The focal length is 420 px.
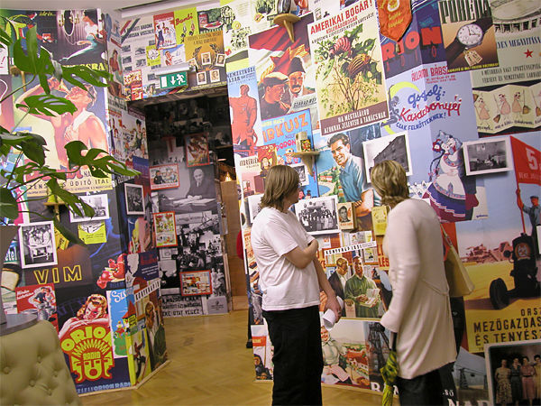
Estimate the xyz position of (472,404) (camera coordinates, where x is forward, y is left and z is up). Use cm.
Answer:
(289, -137, -137)

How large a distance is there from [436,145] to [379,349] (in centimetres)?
168

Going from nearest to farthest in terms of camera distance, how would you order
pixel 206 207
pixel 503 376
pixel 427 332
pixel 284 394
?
1. pixel 427 332
2. pixel 284 394
3. pixel 503 376
4. pixel 206 207

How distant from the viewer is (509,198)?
2.89 metres

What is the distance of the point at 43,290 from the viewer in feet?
14.2

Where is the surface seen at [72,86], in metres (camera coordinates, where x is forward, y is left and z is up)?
(4.46, 2.08, 1.22)

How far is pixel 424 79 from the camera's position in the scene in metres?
2.98

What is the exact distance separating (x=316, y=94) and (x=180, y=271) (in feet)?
16.1

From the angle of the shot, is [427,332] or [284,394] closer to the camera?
[427,332]

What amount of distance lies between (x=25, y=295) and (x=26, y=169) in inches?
112

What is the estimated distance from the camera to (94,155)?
201cm

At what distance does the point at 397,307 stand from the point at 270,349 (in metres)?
2.45

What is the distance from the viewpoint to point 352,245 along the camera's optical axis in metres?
3.58

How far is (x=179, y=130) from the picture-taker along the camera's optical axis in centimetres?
747

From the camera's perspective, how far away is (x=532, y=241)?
9.40 feet

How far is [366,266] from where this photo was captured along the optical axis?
3500 millimetres

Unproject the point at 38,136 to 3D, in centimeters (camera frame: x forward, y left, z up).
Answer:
(204, 111, 32)

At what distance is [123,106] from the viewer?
192 inches

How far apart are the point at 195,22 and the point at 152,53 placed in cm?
66

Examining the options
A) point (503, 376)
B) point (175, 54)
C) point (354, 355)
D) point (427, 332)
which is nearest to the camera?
point (427, 332)

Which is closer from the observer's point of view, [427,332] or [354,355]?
[427,332]

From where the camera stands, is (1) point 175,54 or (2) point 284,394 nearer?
(2) point 284,394

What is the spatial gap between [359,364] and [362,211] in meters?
1.29
